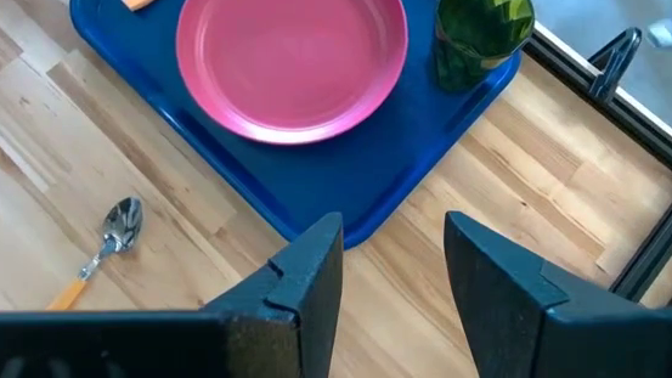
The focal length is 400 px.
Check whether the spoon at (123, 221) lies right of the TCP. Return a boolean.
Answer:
false
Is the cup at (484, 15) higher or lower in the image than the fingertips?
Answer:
higher
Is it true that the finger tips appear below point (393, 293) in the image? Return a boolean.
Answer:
false
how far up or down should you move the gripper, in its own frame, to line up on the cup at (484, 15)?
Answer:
up 2.1 in
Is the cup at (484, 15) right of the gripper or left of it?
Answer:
right
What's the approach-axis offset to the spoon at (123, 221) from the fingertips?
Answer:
approx. 10.5 in
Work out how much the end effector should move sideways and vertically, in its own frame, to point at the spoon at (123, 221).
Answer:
left 10.3 in, down 5.9 in
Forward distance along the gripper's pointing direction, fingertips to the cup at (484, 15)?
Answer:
approx. 12.8 in
